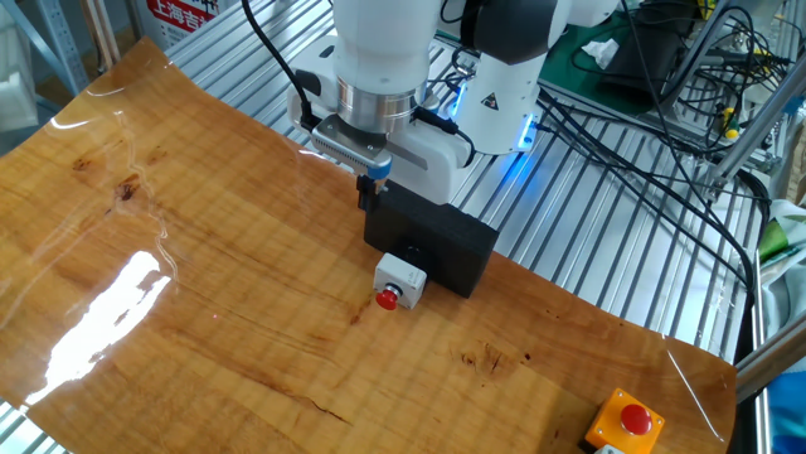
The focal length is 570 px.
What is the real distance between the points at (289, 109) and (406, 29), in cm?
20.4
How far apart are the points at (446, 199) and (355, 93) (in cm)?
14.3
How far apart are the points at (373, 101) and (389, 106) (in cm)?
1.6
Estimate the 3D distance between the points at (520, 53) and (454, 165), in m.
0.118
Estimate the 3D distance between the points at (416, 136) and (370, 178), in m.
0.114
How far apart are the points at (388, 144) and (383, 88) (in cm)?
8.5
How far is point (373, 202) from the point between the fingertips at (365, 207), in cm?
2.2
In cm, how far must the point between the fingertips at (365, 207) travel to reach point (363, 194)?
3.3
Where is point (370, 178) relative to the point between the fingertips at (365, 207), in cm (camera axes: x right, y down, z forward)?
0.9, -3.1, -4.7
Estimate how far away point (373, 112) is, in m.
0.506
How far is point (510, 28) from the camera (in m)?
0.467
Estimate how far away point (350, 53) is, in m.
0.472
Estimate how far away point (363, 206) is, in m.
0.671
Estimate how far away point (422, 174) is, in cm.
56.1
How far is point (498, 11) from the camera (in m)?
0.466
